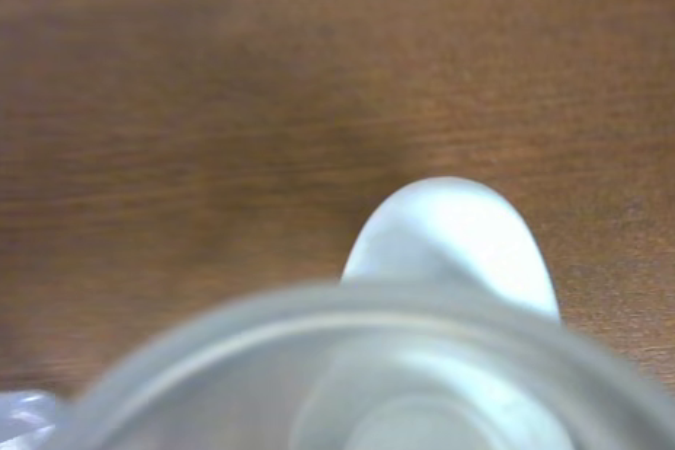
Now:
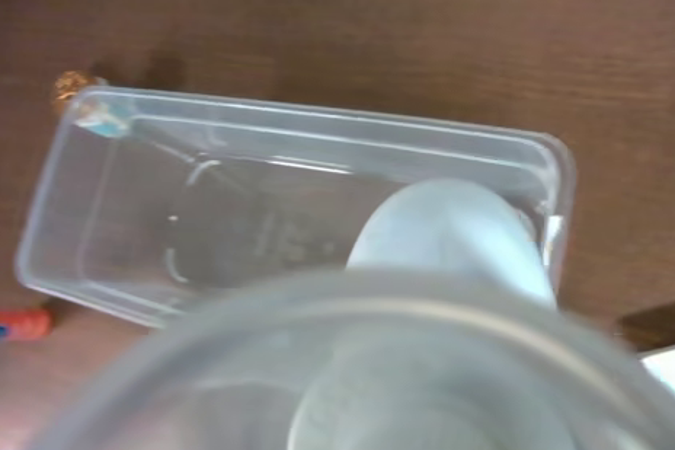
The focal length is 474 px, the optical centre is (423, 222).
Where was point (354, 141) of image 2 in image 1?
out of view
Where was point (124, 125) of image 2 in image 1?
out of view
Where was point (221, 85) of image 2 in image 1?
out of view
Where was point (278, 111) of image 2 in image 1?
out of view
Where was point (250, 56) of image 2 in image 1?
out of view
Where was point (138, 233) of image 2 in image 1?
out of view
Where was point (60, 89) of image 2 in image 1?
out of view
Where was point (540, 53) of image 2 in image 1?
[25, 153]
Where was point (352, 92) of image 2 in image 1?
out of view
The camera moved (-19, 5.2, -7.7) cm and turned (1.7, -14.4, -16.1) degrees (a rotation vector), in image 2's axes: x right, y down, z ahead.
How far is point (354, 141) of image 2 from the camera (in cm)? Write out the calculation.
Same point in image 1: out of view, so can't triangulate
Depth by eye ≈ 27.9 cm
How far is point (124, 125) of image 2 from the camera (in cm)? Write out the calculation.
Same point in image 1: out of view, so can't triangulate
Depth by eye ≈ 32.8 cm
